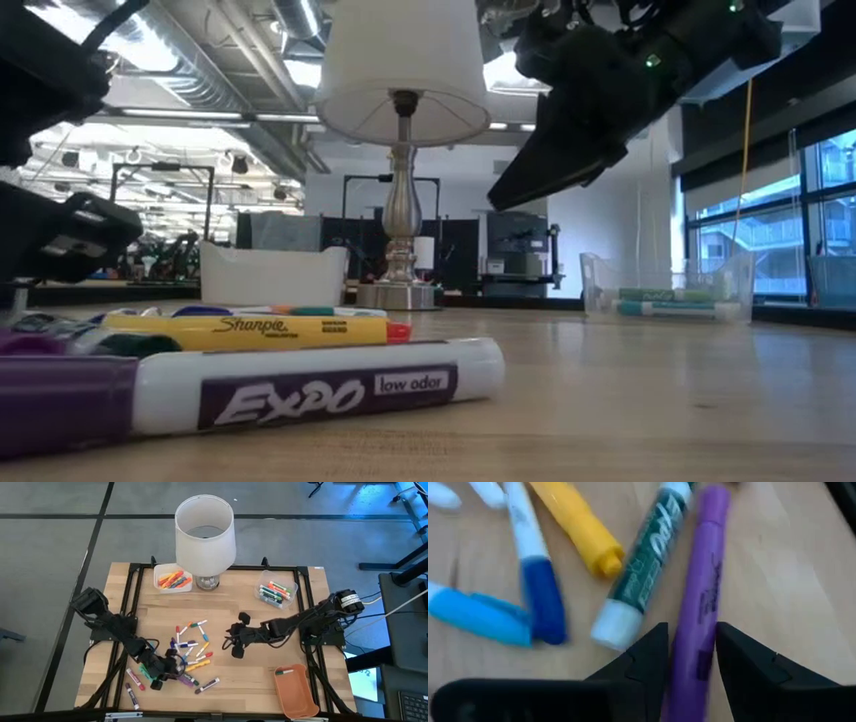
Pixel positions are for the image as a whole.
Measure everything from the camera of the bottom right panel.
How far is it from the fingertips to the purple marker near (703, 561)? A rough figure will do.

approximately 3cm

